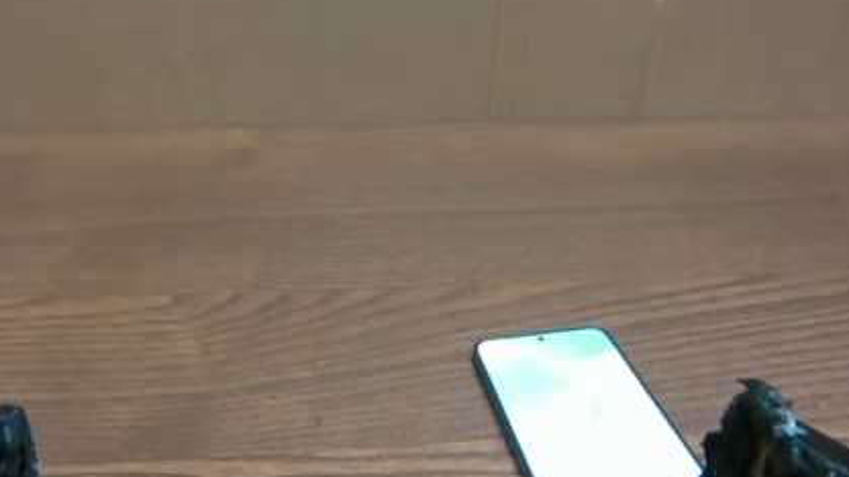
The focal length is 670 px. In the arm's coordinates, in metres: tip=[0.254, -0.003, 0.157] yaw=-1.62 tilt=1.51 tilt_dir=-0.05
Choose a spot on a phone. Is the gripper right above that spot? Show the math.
Phone: at (598, 449)
Going straight down, the gripper lands: below the image
Offset right in the image ≈ 0.107 m
Offset up in the image ≈ 0.129 m
Image right, in the arm's axes = (cos(yaw), sin(yaw)) = (cos(-1.62), sin(-1.62)) = (-0.049, -0.999)
Image up, in the arm's axes = (-sin(yaw), cos(yaw)) = (0.999, -0.049)
Move = offset right × image right + offset up × image up = 0.107 × (-0.049, -0.999) + 0.129 × (0.999, -0.049) = (0.124, -0.113) m
New position = tip + move = (0.254, -0.003) + (0.124, -0.113) = (0.378, -0.116) m
Length of the move = √(0.124² + (-0.113)²) = 0.168 m
Lined up (within 0.02 m)? 0.168 ≥ 0.02, so no
